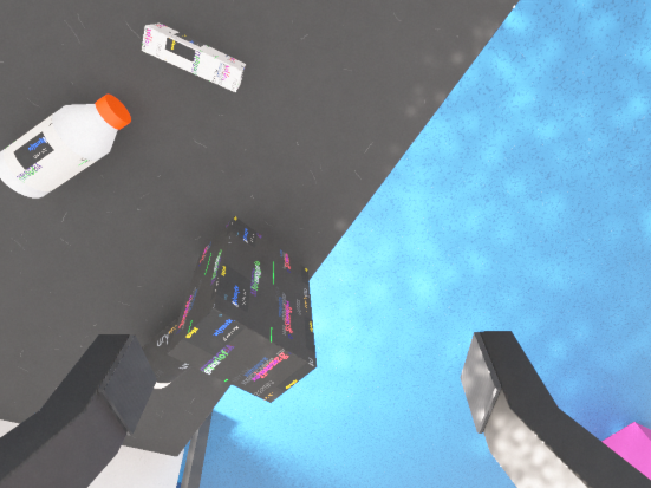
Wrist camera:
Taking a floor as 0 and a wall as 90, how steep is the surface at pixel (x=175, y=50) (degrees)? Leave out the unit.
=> 0
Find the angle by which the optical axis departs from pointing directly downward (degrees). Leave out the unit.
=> 31
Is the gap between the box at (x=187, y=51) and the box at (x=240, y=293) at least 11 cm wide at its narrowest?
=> yes
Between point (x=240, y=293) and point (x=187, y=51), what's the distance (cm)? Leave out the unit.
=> 23
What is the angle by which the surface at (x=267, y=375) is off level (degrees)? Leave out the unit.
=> 0
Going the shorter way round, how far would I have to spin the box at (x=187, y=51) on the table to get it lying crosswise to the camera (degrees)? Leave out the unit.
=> 24
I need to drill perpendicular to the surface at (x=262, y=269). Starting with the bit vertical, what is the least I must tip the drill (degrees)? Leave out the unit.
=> 90
